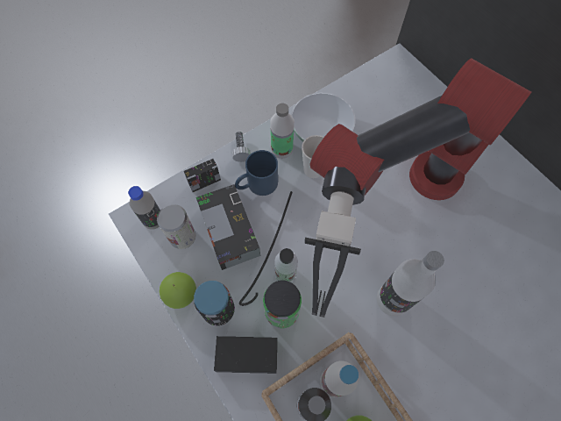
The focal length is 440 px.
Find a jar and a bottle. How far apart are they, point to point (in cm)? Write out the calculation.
Jar: pixel (214, 303), depth ~ 88.7 cm
Bottle: pixel (286, 265), depth ~ 92.4 cm
Offset across the image ~ 16.2 cm
Depth offset = 92.4 - 88.7 = 3.7 cm
Total distance = sqrt(offset across the image**2 + depth offset**2) = sqrt(16.2**2 + 3.7**2) = 16.6 cm
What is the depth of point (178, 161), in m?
1.948
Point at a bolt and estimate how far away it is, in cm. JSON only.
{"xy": [241, 149], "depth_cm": 112.5}
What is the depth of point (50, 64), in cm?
217.5
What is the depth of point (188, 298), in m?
0.958
